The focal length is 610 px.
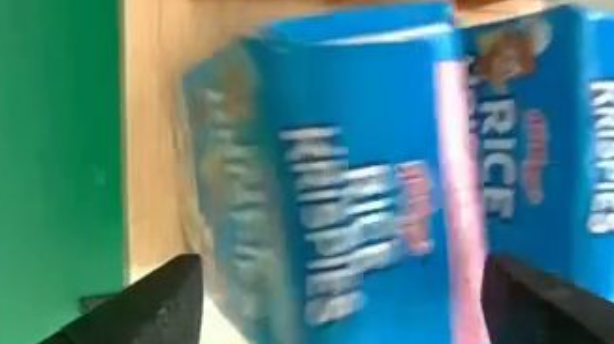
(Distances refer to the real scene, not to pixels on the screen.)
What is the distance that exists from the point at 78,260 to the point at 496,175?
0.852ft

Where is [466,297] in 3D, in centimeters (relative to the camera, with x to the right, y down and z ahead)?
(3.2, 2.6, 12.5)

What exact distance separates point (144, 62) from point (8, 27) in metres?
0.156

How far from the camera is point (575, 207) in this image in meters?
0.137

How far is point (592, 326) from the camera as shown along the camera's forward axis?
78mm

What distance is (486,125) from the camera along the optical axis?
161mm

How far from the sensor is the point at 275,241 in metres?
0.129

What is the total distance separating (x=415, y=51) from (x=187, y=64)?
0.382 feet

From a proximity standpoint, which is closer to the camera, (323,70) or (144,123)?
(323,70)

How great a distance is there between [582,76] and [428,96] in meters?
0.041

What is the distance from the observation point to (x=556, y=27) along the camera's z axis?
14.1 centimetres

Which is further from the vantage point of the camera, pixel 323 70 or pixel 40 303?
pixel 40 303

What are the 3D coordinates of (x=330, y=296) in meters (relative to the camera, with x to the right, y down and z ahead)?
(0.004, 0.024, 0.119)

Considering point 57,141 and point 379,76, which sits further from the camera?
point 57,141

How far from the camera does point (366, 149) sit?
11.8 centimetres

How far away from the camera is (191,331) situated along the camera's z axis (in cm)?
9.5

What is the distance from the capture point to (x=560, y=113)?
140mm

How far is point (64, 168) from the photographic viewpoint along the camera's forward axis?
0.337m

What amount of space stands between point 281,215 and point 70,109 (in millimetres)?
250

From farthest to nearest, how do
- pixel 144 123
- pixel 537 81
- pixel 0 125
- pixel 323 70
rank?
pixel 0 125 → pixel 144 123 → pixel 537 81 → pixel 323 70

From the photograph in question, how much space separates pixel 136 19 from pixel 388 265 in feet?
0.442

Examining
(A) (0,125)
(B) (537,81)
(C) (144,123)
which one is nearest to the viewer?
(B) (537,81)

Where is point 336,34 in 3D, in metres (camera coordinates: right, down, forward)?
(0.006, -0.027, 0.120)
